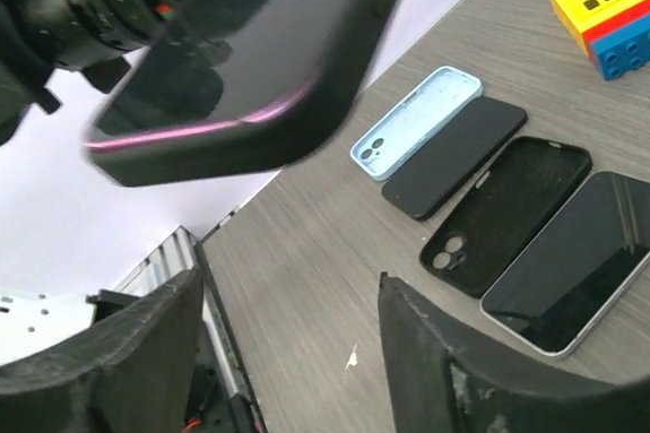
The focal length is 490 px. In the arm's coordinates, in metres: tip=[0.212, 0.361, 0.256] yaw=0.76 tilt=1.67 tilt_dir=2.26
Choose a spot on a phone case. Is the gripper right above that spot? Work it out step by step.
Phone case: pixel (536, 174)
Spot straight below the gripper: (287, 285)
Offset right in the image ≈ 0.087 m
Offset up in the image ≈ 0.233 m
Image right, in the arm's axes = (cos(yaw), sin(yaw)) = (cos(0.76), sin(0.76)) = (0.725, 0.689)
Image up, in the arm's axes = (-sin(yaw), cos(yaw)) = (-0.689, 0.725)
Move = offset right × image right + offset up × image up = 0.087 × (0.725, 0.689) + 0.233 × (-0.689, 0.725) = (-0.097, 0.229) m
Goal = tip + move = (0.212, 0.361) + (-0.097, 0.229) = (0.115, 0.590) m
Distance to move = √((-0.097)² + 0.229²) = 0.249 m
Lined up (within 0.02 m)? 0.249 ≥ 0.02, so no
